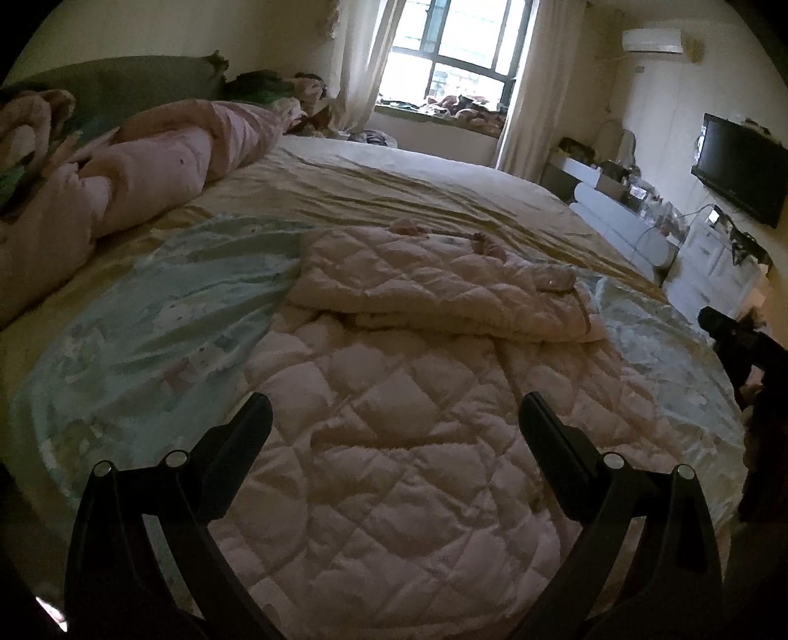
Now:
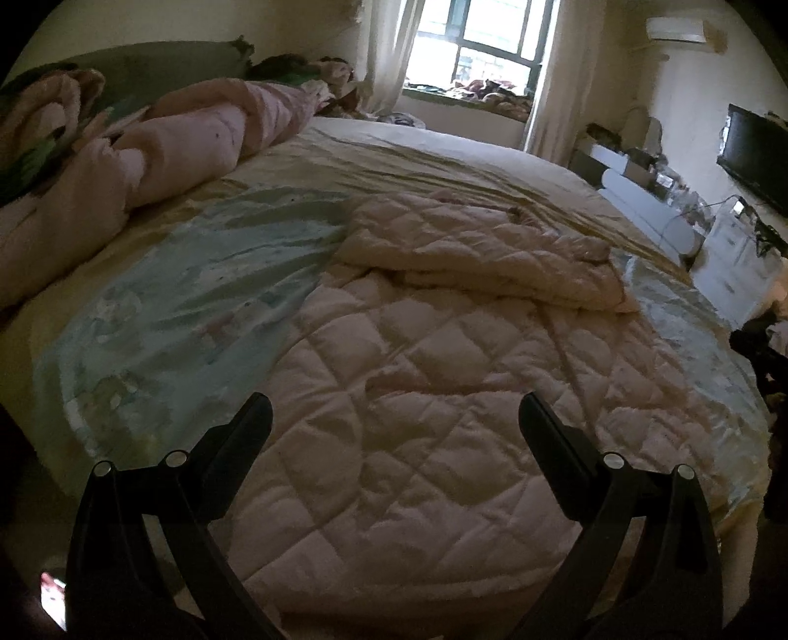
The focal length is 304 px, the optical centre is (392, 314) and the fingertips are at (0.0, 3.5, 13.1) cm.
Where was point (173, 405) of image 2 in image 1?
[135, 453]
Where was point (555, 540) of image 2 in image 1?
[500, 590]
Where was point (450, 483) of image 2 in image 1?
[392, 538]
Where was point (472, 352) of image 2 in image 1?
[420, 402]
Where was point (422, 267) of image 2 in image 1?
[373, 309]
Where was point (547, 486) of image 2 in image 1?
[493, 538]
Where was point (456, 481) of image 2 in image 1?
[397, 536]
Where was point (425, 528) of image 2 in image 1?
[368, 578]
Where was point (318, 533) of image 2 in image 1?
[270, 579]
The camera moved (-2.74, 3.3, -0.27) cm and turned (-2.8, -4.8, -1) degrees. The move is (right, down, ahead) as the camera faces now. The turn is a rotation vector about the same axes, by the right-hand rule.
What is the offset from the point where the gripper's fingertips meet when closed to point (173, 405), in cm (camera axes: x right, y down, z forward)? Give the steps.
Same point in image 1: (135, 453)
Lens distortion: too large to triangulate
Estimated depth: about 21.1 cm
Right of the camera: about -19.5 cm
Down from the camera: about 8.2 cm
From the fingertips = (right, down, depth) - fingertips = (-19.5, 8.2, 21.1) - (0.0, 3.5, 13.1) = (-19.5, 4.7, 8.0) cm
Between the fingers? no
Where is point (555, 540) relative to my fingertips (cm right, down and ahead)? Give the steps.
Same point in image 1: (500, 590)
Lens distortion: too large to triangulate
Estimated depth: about 14.2 cm
Right of the camera: about 11.3 cm
Down from the camera: about 15.6 cm
From the fingertips = (right, down, depth) - fingertips = (11.3, 15.6, 14.2) - (0.0, 3.5, 13.1) = (11.3, 12.1, 1.1) cm
Between the fingers? no
